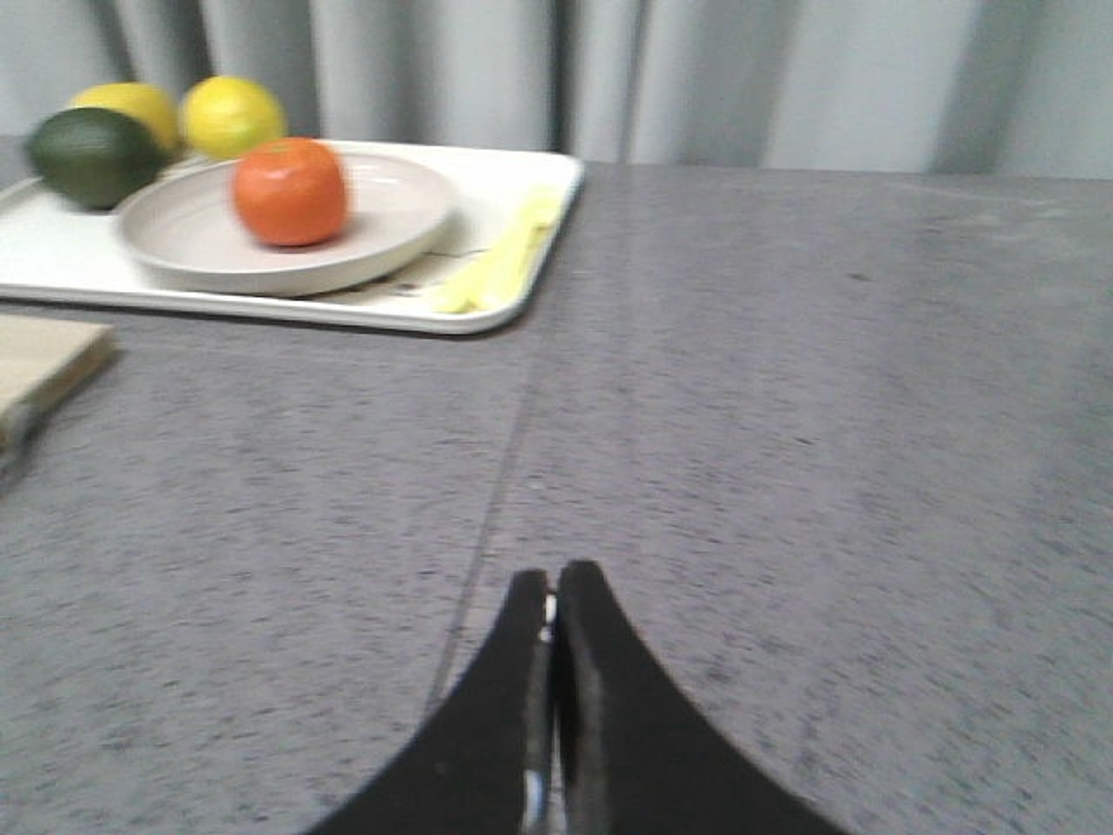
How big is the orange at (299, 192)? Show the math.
Actual size ≈ 6.3 cm
Edge pixels: (233, 192), (346, 192)
Size in the image = 346 - 233 = 113 px
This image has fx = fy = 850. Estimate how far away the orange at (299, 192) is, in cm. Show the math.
Depth = focal length * actual size / size in the image = 850 * 6.3 / 113 = 47.4 cm
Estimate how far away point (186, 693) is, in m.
0.26
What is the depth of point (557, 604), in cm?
10.0
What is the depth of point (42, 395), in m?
0.38
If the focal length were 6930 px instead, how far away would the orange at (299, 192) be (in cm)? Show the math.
Depth = focal length * actual size / size in the image = 6930 * 6.3 / 113 = 386.4 cm
